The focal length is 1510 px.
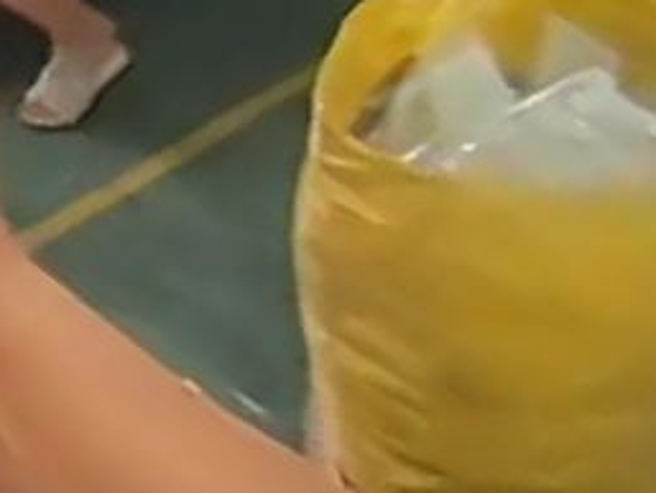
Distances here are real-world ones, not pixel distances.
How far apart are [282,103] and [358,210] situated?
1.122m

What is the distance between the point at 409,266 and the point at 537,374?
12.0 centimetres

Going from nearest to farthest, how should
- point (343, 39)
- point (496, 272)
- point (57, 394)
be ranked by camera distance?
point (57, 394), point (496, 272), point (343, 39)

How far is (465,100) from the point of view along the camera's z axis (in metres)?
1.228

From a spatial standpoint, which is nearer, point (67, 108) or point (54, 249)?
point (54, 249)

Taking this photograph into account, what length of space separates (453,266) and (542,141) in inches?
8.10

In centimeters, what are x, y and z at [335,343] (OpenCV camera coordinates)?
(0.5, 7.4, 117.1)

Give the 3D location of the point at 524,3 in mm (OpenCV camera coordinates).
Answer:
(162, -201, 1263)

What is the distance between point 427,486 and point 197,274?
1106mm

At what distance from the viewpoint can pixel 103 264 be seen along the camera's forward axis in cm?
216.5

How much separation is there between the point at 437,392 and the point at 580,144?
0.233 metres

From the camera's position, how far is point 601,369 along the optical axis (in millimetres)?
1073

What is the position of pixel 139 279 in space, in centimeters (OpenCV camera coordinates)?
(-27.8, 4.9, 221.1)

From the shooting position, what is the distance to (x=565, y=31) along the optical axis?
1278 mm

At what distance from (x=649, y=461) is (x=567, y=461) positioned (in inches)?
2.22

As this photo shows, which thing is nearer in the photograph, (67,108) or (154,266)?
(154,266)

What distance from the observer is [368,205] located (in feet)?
3.436

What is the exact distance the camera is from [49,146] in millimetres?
2354

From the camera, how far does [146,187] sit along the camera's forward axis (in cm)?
218.9

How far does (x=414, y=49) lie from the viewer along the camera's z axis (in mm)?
1289

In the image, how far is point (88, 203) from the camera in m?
2.136

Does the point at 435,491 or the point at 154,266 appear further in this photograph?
the point at 154,266

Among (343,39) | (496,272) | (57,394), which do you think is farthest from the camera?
(343,39)
